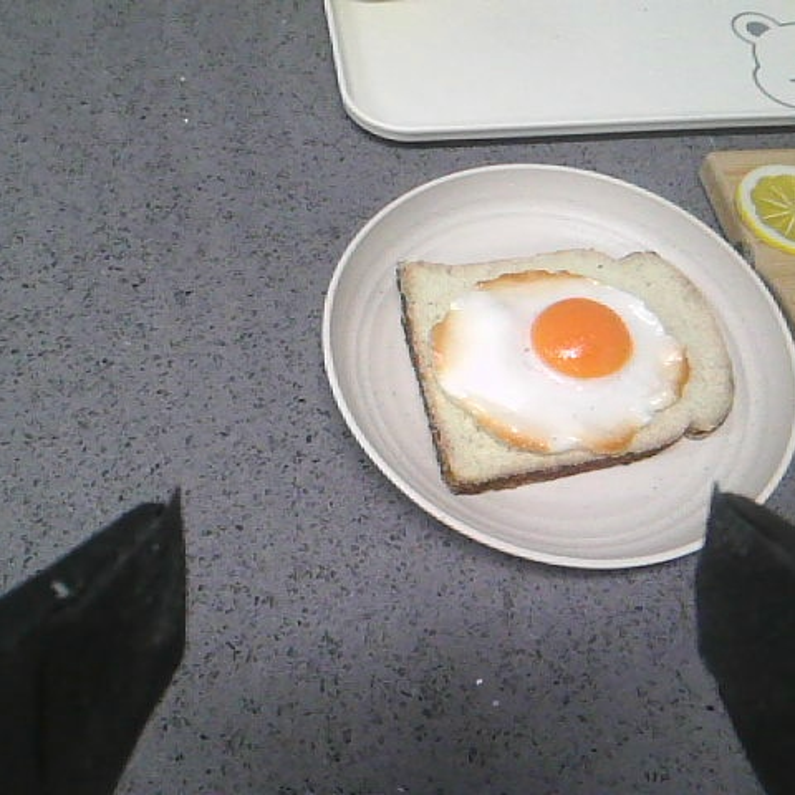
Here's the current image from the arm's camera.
**Question:** What's the camera's distance to the brown-crusted white-bread sandwich? Report lengths in centimeters. Leave out the unit.
**Answer:** 30.6

**Question:** Not the length, the width: how wide is the shallow round white plate? Report lengths in centimeters. Leave out the unit.
**Answer:** 19.6

**Question:** The fried egg less wide than 4 centimetres? (yes/no)
**Answer:** No

**Question:** Give me the range from the camera to the fried egg. Report lengths in centimeters. Leave out the unit.
**Answer:** 32.6

**Question:** How far is the shallow round white plate from where the picture was taken? Report lengths in centimeters. Leave out the unit.
**Answer:** 31.7

